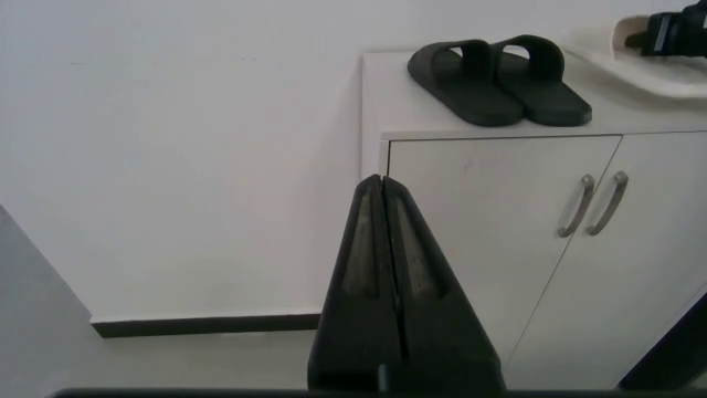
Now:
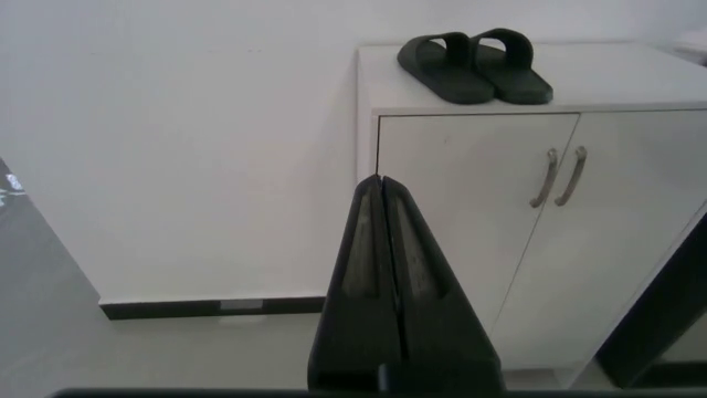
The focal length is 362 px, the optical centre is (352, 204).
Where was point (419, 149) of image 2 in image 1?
[434, 175]
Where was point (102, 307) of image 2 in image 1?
[93, 326]
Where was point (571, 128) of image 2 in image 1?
[611, 152]
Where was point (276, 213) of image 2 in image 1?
[275, 231]
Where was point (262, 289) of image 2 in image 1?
[261, 305]
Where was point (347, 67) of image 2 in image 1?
[351, 77]
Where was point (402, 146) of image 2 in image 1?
[416, 171]
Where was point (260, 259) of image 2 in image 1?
[259, 276]
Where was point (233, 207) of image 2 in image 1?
[229, 224]
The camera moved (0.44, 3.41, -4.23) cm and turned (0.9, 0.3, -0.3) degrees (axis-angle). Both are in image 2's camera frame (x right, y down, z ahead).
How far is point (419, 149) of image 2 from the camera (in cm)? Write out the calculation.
In image 1: (434, 175)
Lens distortion: small
With the camera's turn undone = (434, 175) rotated by (-0.9, -0.3, 0.3) degrees = (432, 181)
Shift in y = 181 - 149 = 32 px
Pixels from centre = 181 - 204 = -23 px
Depth = (focal length * move down - pixels from centre * move ahead) / shift = (362 * 3.41 - (-23) * (-4.23)) / 32 = (1234.42 - 97.29) / 32 = 1137.13 / 32 = 35.5 cm
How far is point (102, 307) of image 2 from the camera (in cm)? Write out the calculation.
In image 1: (93, 326)
Lens distortion: small
With the camera's turn undone = (93, 326) rotated by (-0.9, -0.3, 0.3) degrees = (88, 331)
Shift in y = 331 - 307 = 24 px
Pixels from centre = 331 - 204 = 127 px
Depth = (focal length * move down - pixels from centre * move ahead) / shift = (362 * 3.41 - 127 * (-4.23)) / 24 = (1234.42 - (-537.21)) / 24 = 1771.63 / 24 = 73.8 cm
